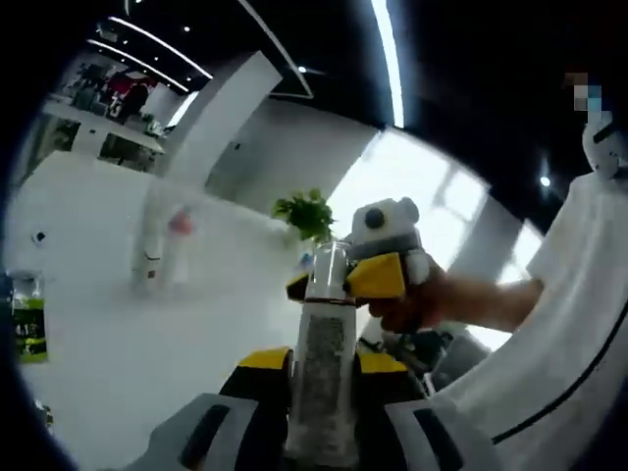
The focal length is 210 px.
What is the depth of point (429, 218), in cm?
226.7
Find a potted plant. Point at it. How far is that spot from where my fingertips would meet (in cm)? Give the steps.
Where the fingertips would meet: pixel (319, 336), depth ≈ 12.4 cm
Potted plant: pixel (309, 210), depth ≈ 113.5 cm
Forward = object depth - fingertip depth = 113.5 - 12.4 = 101.1 cm
Right of the fingertips ≈ -7.6 cm
Down from the fingertips ≈ -30.6 cm
Distance = √(forward² + right² + down²) = √(101.1² + (-7.6)² + (-30.6)²) = 105.9 cm
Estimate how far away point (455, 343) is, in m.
1.055
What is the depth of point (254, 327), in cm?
39.7
